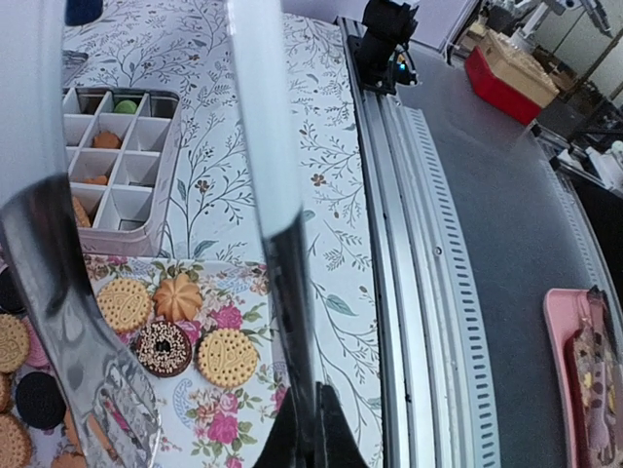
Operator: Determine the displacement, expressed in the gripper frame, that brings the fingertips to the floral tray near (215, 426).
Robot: It's 2.8 inches to the left, 5.7 inches down and 2.8 inches forward.
